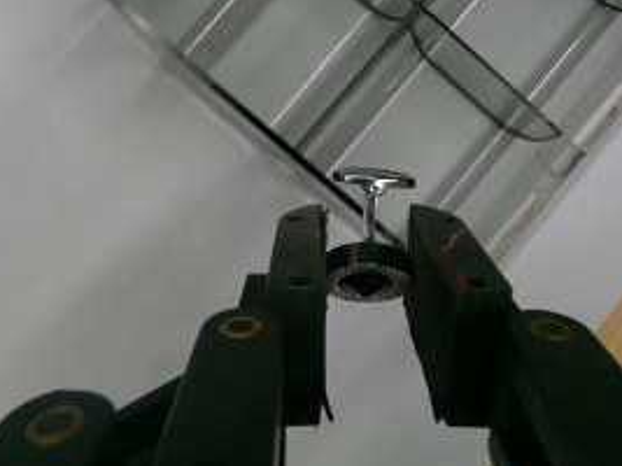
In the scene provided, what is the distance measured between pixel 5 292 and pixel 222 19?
116 millimetres

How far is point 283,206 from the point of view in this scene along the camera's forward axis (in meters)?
0.17

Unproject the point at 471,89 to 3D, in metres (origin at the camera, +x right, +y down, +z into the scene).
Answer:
(0.054, -0.048, 0.169)

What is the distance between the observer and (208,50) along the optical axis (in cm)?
16.9

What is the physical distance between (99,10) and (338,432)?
0.541 feet

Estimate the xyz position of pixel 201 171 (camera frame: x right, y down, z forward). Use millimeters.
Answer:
(-37, -21, 171)

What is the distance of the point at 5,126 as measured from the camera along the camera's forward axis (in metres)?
0.17

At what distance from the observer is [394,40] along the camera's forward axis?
17.2 cm

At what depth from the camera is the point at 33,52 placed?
0.17 m

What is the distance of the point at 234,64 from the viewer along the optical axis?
16.9cm

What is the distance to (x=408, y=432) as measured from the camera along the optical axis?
18.0 centimetres

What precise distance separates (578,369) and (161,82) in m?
0.15

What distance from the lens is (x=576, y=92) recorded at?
177mm

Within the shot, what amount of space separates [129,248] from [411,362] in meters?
0.10

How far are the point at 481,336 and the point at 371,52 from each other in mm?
126

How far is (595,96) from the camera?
0.17 meters

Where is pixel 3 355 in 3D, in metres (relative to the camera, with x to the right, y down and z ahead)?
(-0.102, 0.041, 0.169)

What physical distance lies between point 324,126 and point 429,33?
45 millimetres
